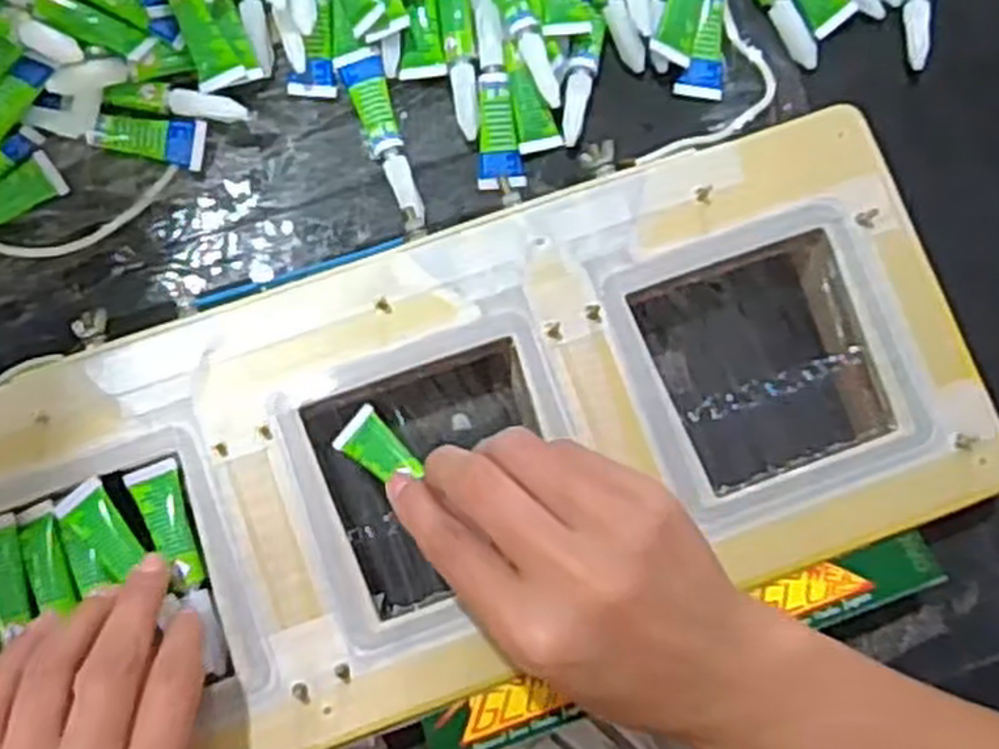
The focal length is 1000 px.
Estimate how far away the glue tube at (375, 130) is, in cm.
43.2
